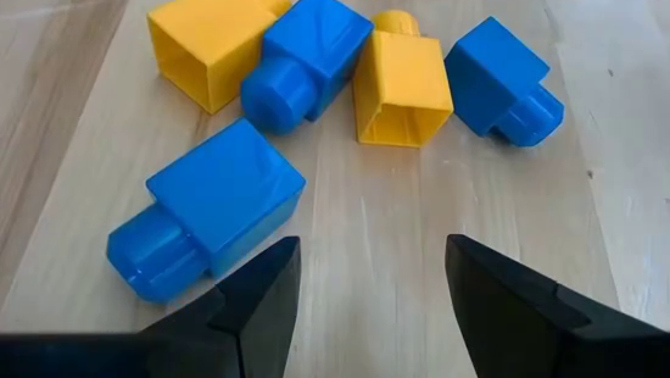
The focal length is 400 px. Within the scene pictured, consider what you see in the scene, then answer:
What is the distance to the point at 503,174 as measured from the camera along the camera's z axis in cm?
18.8

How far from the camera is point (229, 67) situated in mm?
148

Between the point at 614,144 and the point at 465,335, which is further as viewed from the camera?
the point at 614,144

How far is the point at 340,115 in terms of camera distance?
0.18 metres

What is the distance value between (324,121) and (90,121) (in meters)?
0.09

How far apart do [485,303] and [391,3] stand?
18.6cm

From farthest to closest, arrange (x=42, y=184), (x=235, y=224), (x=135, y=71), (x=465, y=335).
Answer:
1. (x=135, y=71)
2. (x=42, y=184)
3. (x=235, y=224)
4. (x=465, y=335)

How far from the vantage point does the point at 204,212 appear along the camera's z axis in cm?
11.5

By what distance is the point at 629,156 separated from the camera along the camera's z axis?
8.45 inches

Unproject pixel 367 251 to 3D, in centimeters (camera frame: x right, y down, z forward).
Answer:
(1.3, 2.4, 15.5)

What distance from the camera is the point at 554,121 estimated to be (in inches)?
6.95

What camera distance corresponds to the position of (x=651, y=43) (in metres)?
0.27

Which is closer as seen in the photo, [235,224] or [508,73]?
[235,224]

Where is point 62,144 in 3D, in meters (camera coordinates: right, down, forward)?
(-0.100, -0.016, 0.143)

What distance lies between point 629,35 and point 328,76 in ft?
0.78

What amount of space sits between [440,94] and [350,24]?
46 mm

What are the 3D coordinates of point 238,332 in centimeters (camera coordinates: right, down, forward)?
(-1.5, 2.2, 6.1)

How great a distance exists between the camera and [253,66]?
161 millimetres

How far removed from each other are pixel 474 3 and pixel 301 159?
0.517ft

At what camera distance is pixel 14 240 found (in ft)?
0.42

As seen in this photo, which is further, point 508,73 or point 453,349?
point 508,73

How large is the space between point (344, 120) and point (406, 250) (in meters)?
0.06

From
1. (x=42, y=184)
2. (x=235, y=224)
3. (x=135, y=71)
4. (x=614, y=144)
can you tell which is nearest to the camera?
(x=235, y=224)
